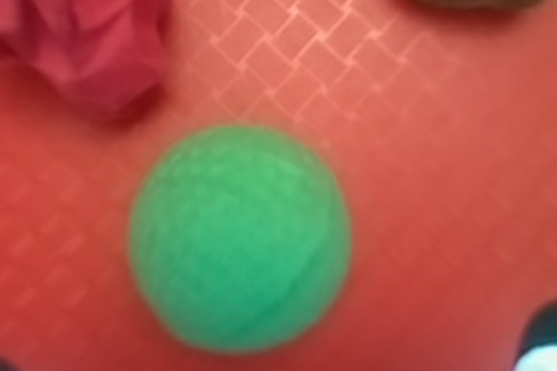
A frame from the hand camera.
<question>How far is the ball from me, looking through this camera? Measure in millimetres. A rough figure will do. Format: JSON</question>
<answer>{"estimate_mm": 98}</answer>
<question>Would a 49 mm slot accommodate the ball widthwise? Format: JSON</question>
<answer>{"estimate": true}</answer>
